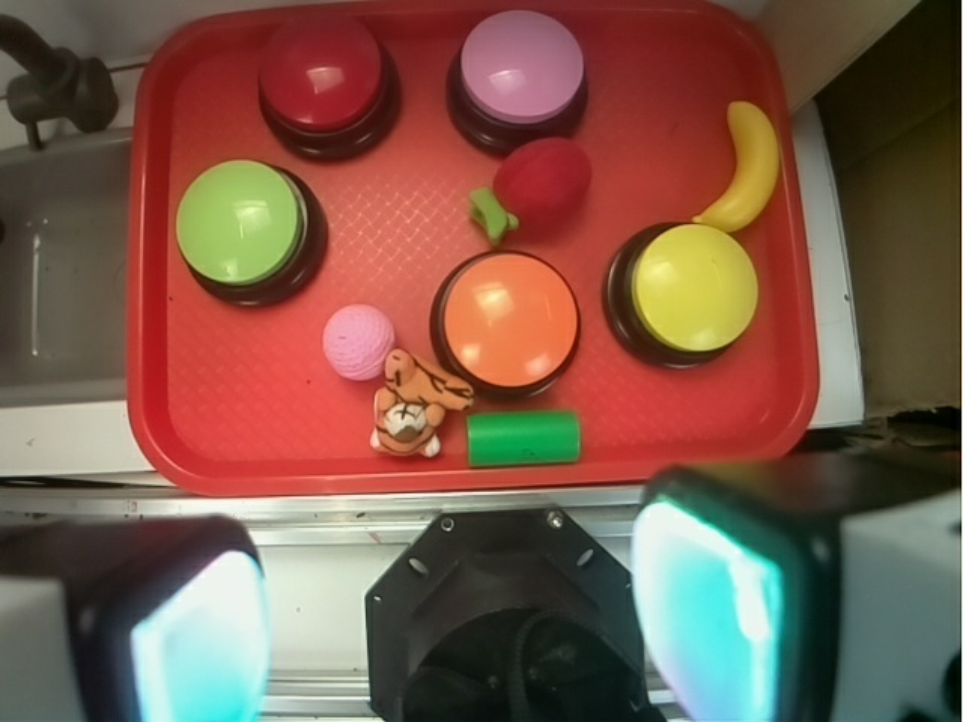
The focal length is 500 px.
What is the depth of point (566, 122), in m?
0.290
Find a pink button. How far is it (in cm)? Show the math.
Position in the image: (521, 75)
Opposite edges: (459, 67), (583, 67)
Size in the image = 583 - 459 = 124 px
Real size ≈ 7.1 cm
Distance from the camera = focal length * real size / size in the image = 500 * 7.1 / 124 = 28.6 cm
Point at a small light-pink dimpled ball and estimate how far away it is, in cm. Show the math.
Position in the image: (358, 342)
Opposite edges: (340, 374), (374, 307)
Size in the image = sqrt((374 - 340)^2 + (374 - 307)^2) = 75 px
Real size ≈ 4.1 cm
Distance from the camera = focal length * real size / size in the image = 500 * 4.1 / 75 = 27.3 cm
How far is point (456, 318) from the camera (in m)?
0.270
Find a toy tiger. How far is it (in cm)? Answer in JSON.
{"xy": [411, 403], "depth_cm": 27.1}
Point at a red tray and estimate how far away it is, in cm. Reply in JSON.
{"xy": [196, 436], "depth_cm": 29.0}
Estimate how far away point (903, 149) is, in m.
0.271
